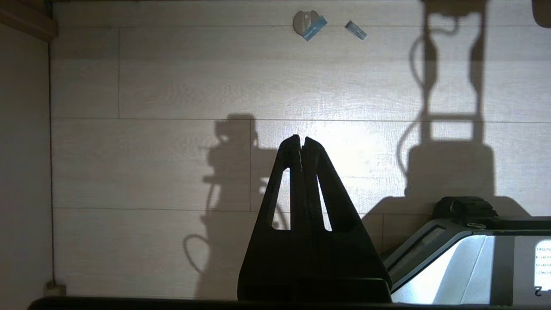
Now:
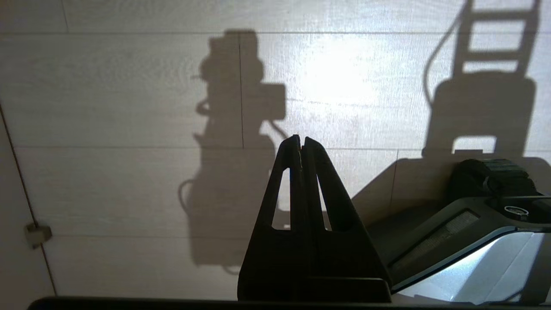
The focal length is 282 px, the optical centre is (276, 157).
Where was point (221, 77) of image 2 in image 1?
[234, 152]
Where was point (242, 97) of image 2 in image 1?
[251, 169]
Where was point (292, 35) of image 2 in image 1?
[292, 121]
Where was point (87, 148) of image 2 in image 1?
[115, 209]
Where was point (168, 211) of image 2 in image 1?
[178, 269]
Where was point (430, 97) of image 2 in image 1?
[405, 169]
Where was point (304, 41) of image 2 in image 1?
[301, 126]
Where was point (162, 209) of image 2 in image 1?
[173, 267]
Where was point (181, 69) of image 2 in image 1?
[203, 146]
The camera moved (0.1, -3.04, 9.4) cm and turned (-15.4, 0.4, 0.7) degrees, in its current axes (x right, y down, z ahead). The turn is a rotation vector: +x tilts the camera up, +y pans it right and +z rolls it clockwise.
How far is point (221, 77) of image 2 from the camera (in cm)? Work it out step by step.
Match in image 1: (234, 152)
Lens distortion: small
Without the rotation = (234, 152) rotated by (15.4, -0.4, -0.7) degrees = (230, 74)
Parallax in x = 230 - 221 = 9 px, too small to triangulate
Estimated depth ≈ 49.1 cm
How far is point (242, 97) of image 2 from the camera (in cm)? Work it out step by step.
Match in image 1: (251, 169)
Lens distortion: small
Without the rotation = (251, 169) rotated by (15.4, -0.4, -0.7) degrees = (248, 92)
Parallax in x = 248 - 242 = 6 px, too small to triangulate
Estimated depth ≈ 50.0 cm
